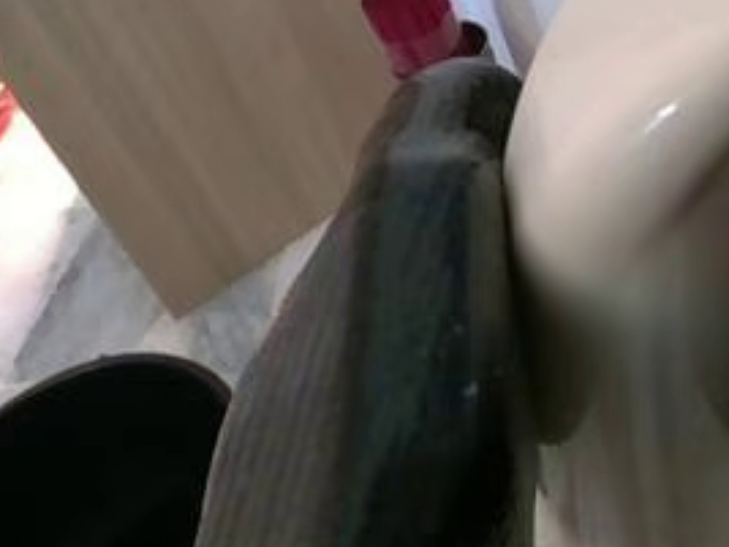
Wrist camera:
- how far is it the surface at (605, 259) to the surface at (705, 417)
- It's about 2.1 cm.
- how far is it the surface at (20, 91) to the surface at (594, 488)
- It's about 112.2 cm.
- how far is it the surface at (129, 240) to the surface at (118, 148)
- It's about 11.4 cm.
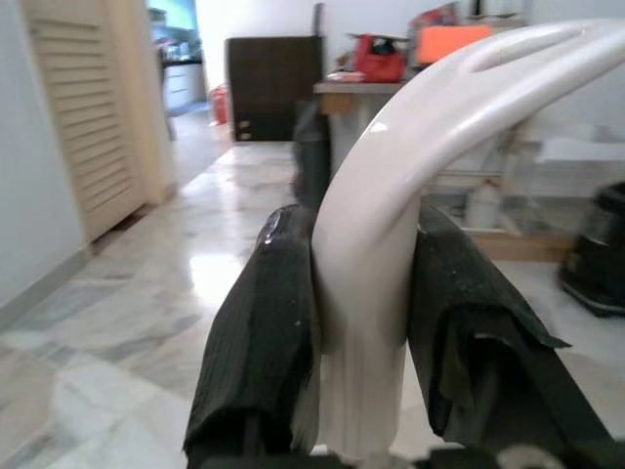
- how far is it the surface at (460, 455) to the surface at (308, 242)
- It's about 5.2 cm.
- how far is it the surface at (314, 259) to the surface at (394, 216)
- It's about 1.7 cm.
- how far is it the surface at (353, 455) to the surface at (330, 320)
- It's about 4.8 cm.
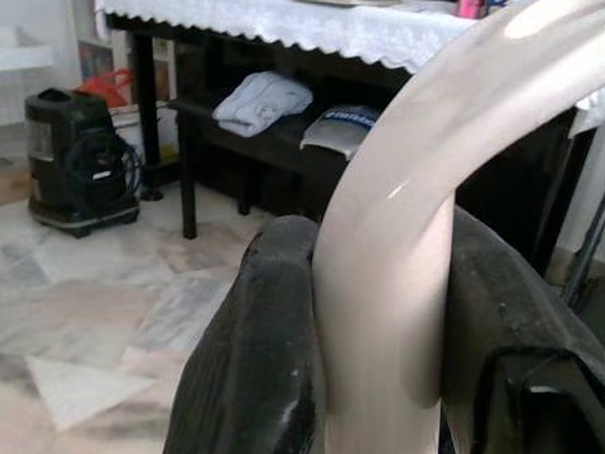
- how far is it the surface at (288, 5) to the surface at (18, 448)
- It's about 110.5 cm.
- how far is it the surface at (316, 258) to the surface at (411, 270)
- It's about 1.4 cm.
- how far is it the surface at (13, 359) to the surface at (127, 407)
- It's about 30.8 cm.
